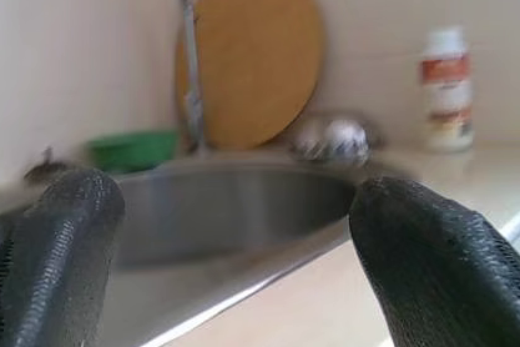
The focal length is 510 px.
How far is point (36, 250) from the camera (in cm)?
6.8
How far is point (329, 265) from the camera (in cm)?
28.4
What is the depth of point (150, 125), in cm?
85.6
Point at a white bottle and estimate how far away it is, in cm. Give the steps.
Location: (445, 58)
Opposite edges: (443, 29), (451, 151)
Apparent span = √((451 - 443)² + (151 - 29)²) = 122 px
True span ≈ 13.4 cm
Depth = focal length · true span / apparent span = 510 · 13.4 / 122 = 56.0 cm
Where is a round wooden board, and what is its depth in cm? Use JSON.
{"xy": [260, 28], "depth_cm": 78.1}
